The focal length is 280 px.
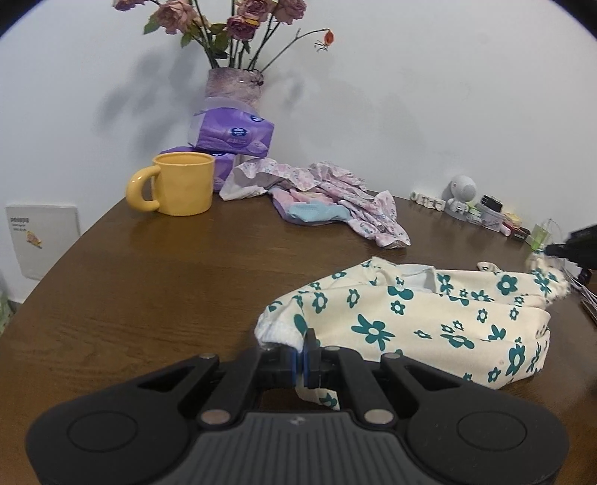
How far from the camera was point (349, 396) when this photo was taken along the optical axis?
0.072m

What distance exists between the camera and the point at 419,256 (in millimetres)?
419

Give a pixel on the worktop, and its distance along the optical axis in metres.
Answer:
[168,283], 0.245 metres

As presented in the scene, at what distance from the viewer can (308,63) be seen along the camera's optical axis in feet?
1.785

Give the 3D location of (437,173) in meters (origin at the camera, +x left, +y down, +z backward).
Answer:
(-0.421, -0.294, -0.728)

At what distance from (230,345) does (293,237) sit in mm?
210

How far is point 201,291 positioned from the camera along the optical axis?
24.8 centimetres

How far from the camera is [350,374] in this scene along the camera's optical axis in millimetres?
83

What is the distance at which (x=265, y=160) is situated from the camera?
47.4cm

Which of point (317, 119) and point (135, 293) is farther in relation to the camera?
point (317, 119)

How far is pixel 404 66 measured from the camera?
0.553 m

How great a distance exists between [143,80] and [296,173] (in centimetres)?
49.4

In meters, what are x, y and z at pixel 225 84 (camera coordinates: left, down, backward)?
(0.146, -0.376, -0.455)

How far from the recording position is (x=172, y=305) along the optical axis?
224 millimetres

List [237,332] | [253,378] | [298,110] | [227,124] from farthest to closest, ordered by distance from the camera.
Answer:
[298,110], [227,124], [237,332], [253,378]

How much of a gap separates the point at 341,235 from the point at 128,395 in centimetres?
38.2

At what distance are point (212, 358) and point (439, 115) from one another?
0.840 meters
